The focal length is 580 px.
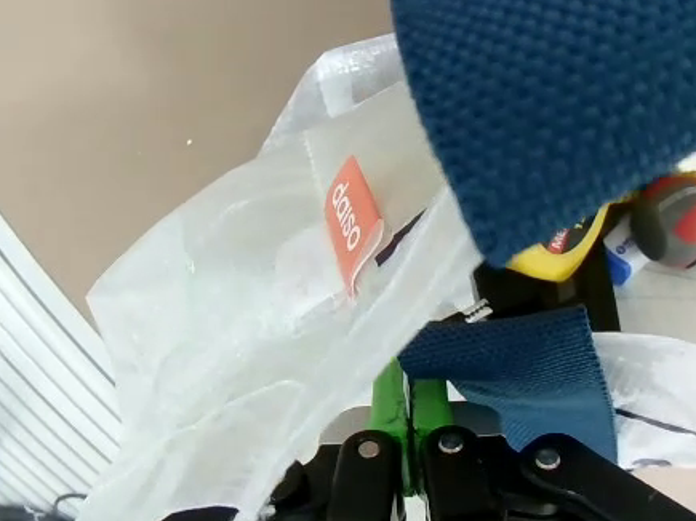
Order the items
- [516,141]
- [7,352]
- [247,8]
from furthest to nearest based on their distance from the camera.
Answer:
[7,352] > [247,8] > [516,141]

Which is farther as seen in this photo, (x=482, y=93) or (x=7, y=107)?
(x=7, y=107)

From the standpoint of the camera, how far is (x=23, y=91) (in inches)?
9.59

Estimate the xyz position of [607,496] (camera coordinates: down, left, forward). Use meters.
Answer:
(0.039, -0.042, 0.084)

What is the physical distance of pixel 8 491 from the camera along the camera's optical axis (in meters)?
0.653

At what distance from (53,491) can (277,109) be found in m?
0.653

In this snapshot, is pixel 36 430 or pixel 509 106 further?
pixel 36 430

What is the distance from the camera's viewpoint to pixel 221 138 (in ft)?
0.863

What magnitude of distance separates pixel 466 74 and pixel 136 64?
22.1 cm

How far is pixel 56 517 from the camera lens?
681 millimetres

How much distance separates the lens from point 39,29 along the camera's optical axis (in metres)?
0.231

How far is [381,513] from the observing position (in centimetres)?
8.8

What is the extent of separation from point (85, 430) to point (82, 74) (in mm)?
497

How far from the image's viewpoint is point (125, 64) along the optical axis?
0.799 feet

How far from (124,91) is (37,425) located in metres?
0.521

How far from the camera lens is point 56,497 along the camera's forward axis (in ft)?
2.177

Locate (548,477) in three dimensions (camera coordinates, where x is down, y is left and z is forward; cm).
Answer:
(3.7, -3.4, 9.1)

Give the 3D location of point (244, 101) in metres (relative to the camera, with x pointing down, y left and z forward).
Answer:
(-0.072, 0.048, 0.256)

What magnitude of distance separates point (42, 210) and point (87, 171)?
0.116 ft

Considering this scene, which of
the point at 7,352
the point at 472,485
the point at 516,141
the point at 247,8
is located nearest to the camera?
the point at 516,141

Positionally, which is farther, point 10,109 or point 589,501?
point 10,109

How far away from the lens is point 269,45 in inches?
9.65

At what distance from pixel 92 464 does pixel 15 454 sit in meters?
0.107
